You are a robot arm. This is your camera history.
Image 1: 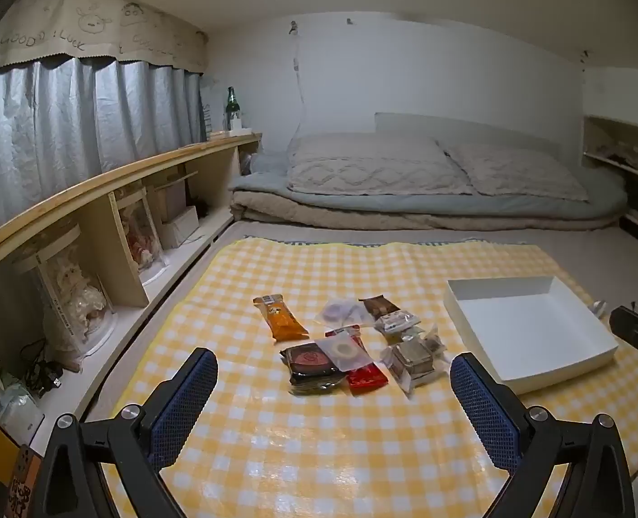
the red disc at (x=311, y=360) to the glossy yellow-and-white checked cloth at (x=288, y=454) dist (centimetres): 13.8
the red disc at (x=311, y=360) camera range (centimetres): 38.1
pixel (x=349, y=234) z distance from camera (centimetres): 91.4
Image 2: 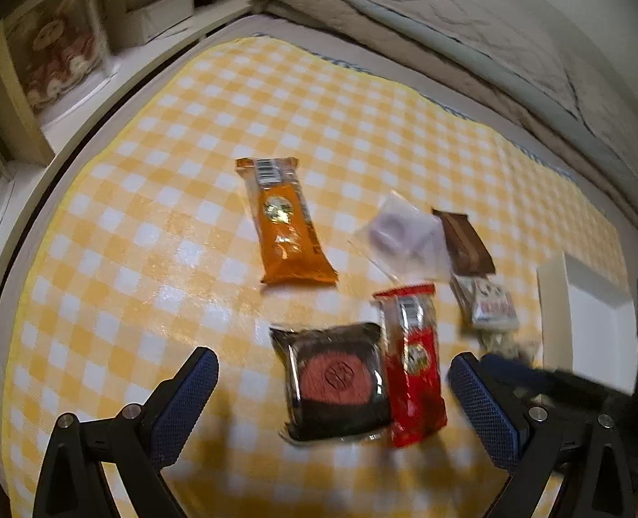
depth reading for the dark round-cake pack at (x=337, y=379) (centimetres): 17.1
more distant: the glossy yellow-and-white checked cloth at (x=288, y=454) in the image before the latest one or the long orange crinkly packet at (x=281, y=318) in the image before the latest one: long orange crinkly packet
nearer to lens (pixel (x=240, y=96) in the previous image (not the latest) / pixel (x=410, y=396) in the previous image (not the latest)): pixel (x=410, y=396) in the previous image (not the latest)
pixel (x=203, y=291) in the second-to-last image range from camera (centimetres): 53.9
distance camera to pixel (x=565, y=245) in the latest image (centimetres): 33.0
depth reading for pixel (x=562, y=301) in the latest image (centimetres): 22.7
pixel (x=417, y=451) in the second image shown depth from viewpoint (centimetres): 18.3
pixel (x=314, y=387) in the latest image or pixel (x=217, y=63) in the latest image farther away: pixel (x=217, y=63) in the latest image
